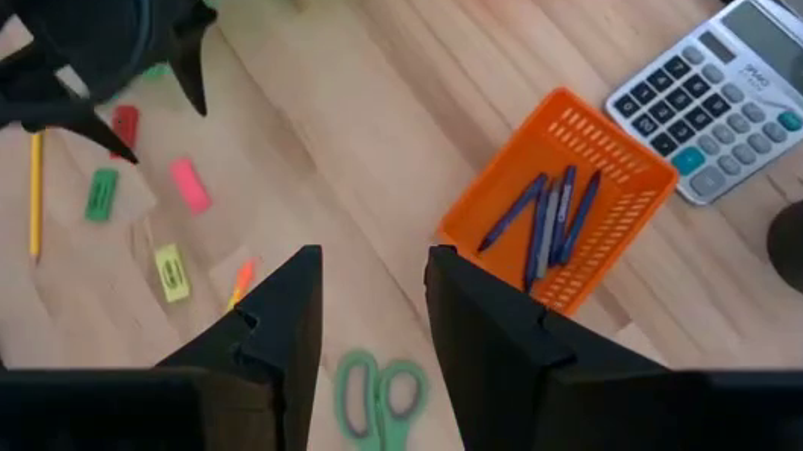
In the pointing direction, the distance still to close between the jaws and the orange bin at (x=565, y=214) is 0.279 m.
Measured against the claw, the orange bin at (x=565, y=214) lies right.
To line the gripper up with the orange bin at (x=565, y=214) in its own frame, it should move 0.183 m to the right and 0.115 m down.
